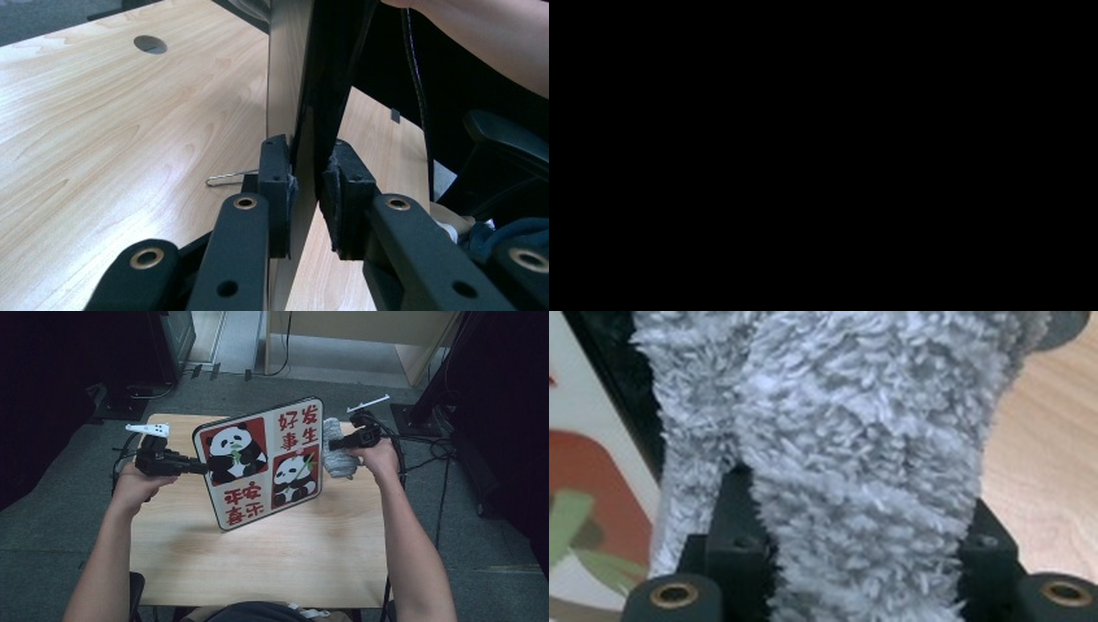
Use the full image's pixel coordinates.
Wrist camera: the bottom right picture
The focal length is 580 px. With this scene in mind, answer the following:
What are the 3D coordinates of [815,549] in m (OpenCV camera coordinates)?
(-0.001, 0.011, 0.078)

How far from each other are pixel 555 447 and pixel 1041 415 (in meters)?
0.21

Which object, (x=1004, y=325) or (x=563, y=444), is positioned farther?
(x=563, y=444)

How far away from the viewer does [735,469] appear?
93 millimetres

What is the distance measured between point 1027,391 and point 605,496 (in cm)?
20.0

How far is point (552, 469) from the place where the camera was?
0.13 meters

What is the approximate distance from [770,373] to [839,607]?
33 mm

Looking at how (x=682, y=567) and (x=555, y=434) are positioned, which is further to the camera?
(x=555, y=434)

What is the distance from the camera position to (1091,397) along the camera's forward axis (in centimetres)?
26.1

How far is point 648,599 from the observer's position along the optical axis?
70mm

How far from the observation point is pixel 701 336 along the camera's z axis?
0.09m

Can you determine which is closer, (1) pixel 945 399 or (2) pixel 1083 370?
(1) pixel 945 399

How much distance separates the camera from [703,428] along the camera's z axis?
0.09 m

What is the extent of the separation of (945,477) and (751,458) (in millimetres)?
26

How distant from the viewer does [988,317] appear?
7.6cm

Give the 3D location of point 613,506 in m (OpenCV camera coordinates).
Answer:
(-0.052, 0.010, 0.139)

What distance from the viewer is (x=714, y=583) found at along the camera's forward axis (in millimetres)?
74
